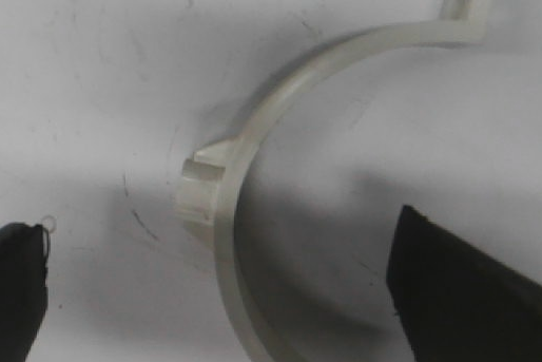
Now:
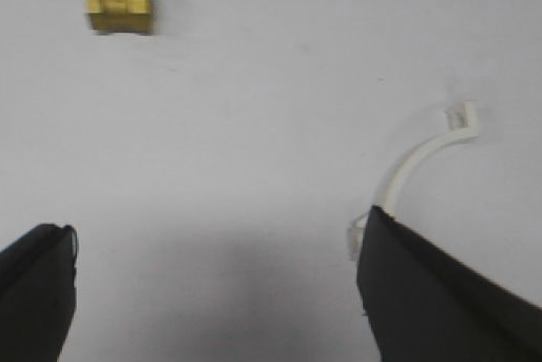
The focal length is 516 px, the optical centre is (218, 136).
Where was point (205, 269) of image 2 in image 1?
out of view
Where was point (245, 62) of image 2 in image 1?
out of view
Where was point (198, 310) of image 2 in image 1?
out of view
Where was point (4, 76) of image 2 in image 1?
out of view
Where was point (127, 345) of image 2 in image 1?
out of view
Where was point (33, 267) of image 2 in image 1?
on the gripper
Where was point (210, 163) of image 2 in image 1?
out of view
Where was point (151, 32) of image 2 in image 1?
out of view
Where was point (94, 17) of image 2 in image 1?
out of view
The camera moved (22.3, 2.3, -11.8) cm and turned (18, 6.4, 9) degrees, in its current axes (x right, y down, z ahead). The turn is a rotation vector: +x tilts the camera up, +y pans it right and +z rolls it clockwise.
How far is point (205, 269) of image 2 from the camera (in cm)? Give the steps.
Same point in image 1: out of view, so can't triangulate
Estimated depth ≈ 27.5 cm
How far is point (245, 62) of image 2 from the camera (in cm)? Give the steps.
Same point in image 1: out of view, so can't triangulate
Estimated depth ≈ 30.1 cm
